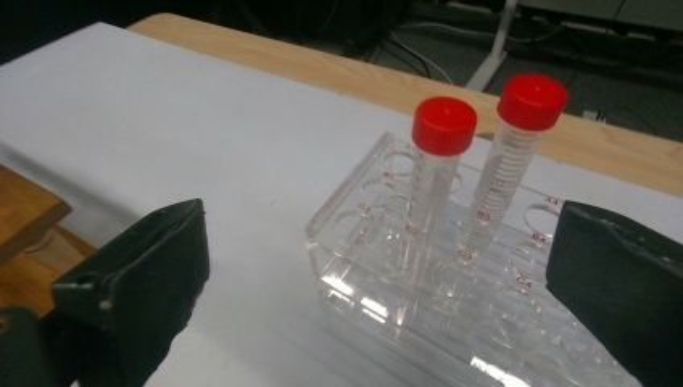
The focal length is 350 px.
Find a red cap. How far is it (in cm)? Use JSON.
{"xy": [445, 123], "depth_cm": 11.4}
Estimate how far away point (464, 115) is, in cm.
11.6
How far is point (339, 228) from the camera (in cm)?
15.8
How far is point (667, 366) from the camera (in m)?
0.061
